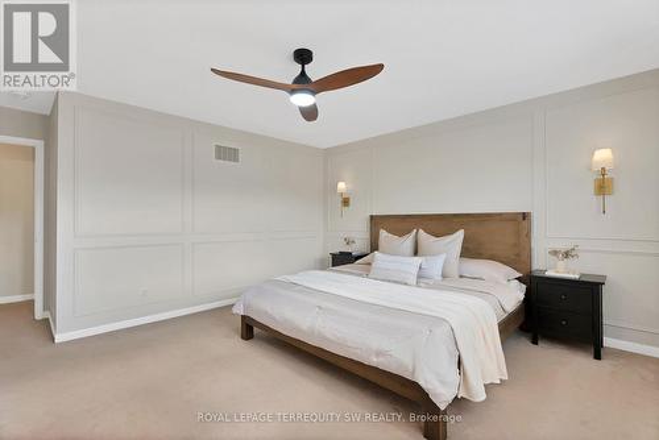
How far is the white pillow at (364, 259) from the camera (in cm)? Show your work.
Endpoints: (353, 263), (372, 252)
Actual size ≈ 31.4 cm
Apparent size = sqrt((372 - 353)^2 + (263 - 252)^2) = 22 px
Focal length ≈ 310 px
Depth = focal length * actual size / apparent size = 310 * 31.4 / 22 = 442.5 cm
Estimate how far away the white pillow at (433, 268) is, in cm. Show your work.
Endpoints: (419, 266), (443, 266)
Actual size ≈ 26.4 cm
Apparent size = 443 - 419 = 24 px
Depth = focal length * actual size / apparent size = 310 * 26.4 / 24 = 341.0 cm
